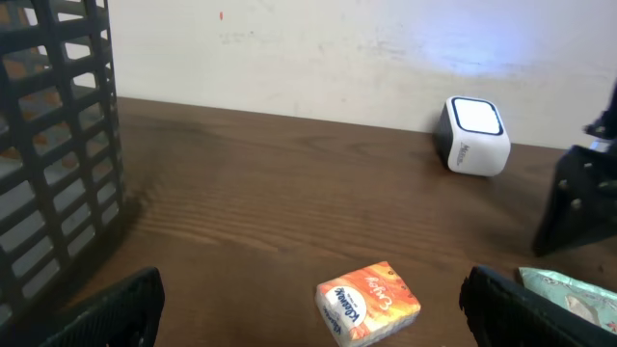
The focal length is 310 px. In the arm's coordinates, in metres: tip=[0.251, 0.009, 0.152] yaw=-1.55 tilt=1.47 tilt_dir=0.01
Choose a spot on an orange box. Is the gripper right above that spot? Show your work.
Orange box: pixel (368, 302)
Spot straight below the gripper: below the image
Error right in the image ≈ 0.060 m
Error up in the image ≈ 0.090 m
Image right, in the arm's axes = (cos(yaw), sin(yaw)) = (cos(-1.55), sin(-1.55)) = (0.021, -1.000)
Image up, in the arm's axes = (-sin(yaw), cos(yaw)) = (1.000, 0.021)
Move = error right · image right + error up · image up = 0.060 · (0.021, -1.000) + 0.090 · (1.000, 0.021) = (0.091, -0.058) m
Target = tip + move = (0.251, 0.009) + (0.091, -0.058) = (0.342, -0.049) m
Distance to move = √(0.091² + (-0.058)²) = 0.108 m
Lined up (within 0.02 m)? 0.108 ≥ 0.02, so no
